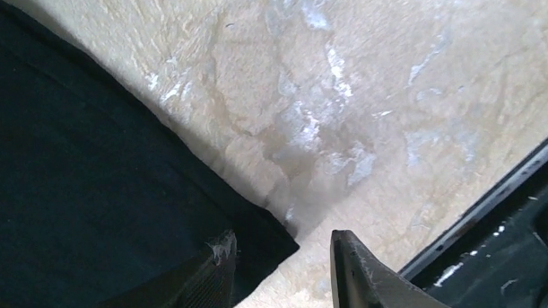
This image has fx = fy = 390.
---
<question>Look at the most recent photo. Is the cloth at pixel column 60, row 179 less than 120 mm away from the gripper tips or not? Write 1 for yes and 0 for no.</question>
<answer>1</answer>
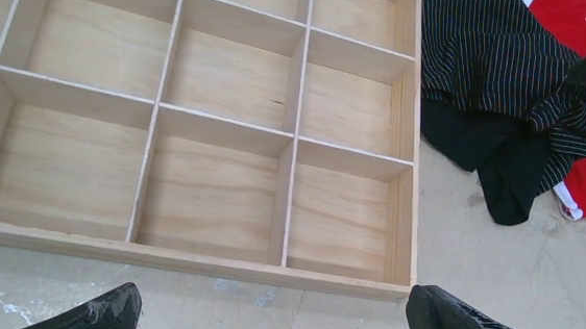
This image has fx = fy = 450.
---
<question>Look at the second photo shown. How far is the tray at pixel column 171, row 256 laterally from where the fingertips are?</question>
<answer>84 mm left</answer>
